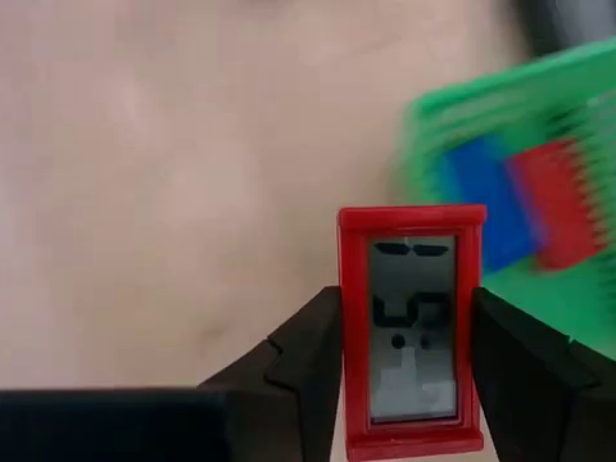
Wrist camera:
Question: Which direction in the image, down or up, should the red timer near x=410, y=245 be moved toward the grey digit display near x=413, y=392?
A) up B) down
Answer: B

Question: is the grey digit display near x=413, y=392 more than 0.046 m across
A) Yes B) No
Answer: B

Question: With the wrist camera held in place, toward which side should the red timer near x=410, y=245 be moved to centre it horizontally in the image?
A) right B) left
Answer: B

